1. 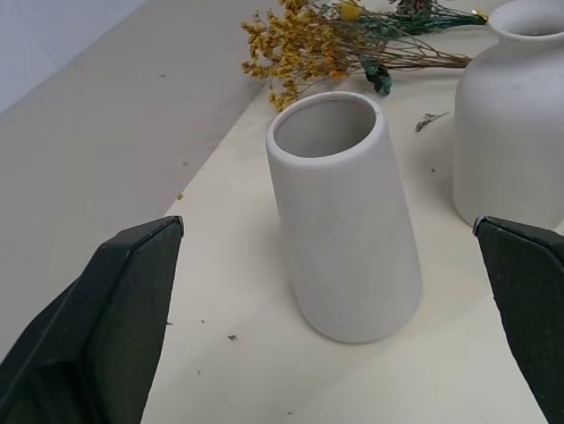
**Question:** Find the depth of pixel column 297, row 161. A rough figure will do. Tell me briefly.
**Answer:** 19 cm or so.

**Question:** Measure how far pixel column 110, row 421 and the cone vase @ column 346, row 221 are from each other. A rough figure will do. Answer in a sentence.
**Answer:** They're about 15 cm apart.

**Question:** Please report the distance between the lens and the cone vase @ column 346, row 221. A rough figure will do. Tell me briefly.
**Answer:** 20 cm, roughly.

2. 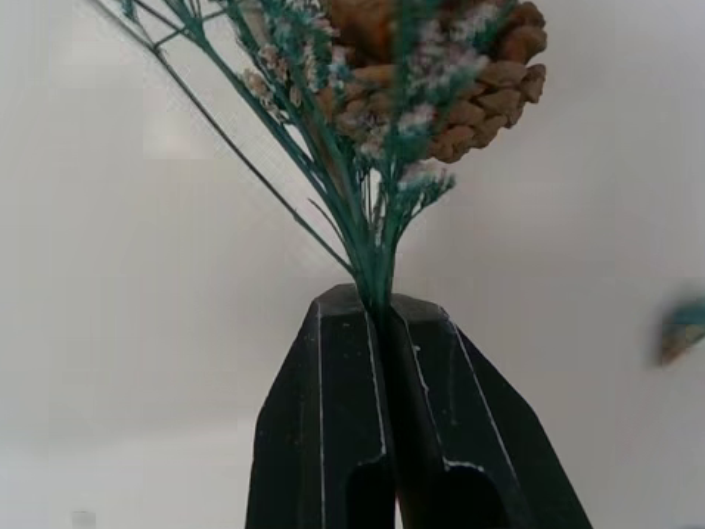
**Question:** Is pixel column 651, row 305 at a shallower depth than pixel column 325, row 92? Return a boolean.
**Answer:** false

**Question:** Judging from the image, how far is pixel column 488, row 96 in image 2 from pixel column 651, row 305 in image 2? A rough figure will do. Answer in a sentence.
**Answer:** The distance is about 9 cm.

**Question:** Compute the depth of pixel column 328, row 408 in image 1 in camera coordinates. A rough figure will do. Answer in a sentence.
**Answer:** The depth is 25 cm.

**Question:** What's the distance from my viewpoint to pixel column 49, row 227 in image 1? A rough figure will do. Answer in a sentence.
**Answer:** Its depth is about 41 cm.

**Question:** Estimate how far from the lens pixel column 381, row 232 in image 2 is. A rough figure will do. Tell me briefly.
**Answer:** About 9 cm.

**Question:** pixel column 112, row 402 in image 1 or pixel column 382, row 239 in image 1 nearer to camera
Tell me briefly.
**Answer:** Looks like pixel column 112, row 402 in image 1.

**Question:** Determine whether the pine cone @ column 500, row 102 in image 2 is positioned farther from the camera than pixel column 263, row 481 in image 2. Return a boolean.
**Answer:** true

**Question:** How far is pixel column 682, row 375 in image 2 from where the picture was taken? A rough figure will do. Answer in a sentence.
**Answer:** The camera is 16 cm from pixel column 682, row 375 in image 2.

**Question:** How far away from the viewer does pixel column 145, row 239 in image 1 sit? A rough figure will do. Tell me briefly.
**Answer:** Estimated at 8 cm.

